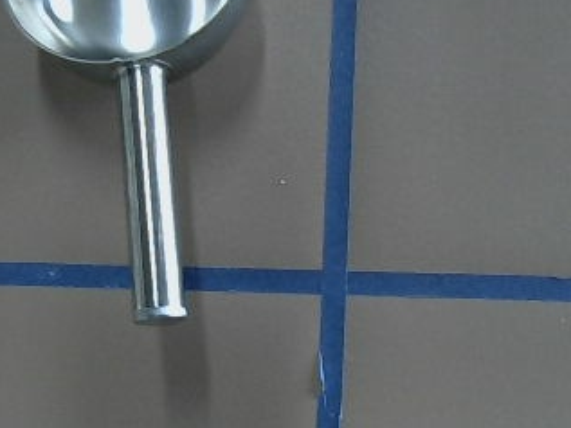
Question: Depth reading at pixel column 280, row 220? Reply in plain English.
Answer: Pixel column 280, row 220 sits about 346 millimeters away.

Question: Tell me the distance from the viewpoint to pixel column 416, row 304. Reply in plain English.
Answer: Pixel column 416, row 304 sits about 336 millimeters away.

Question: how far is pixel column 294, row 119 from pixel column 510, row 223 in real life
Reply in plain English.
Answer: approx 98 millimeters

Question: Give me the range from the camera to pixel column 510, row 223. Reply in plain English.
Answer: Somewhere near 337 millimeters.

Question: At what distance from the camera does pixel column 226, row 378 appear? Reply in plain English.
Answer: It's 339 millimeters away.

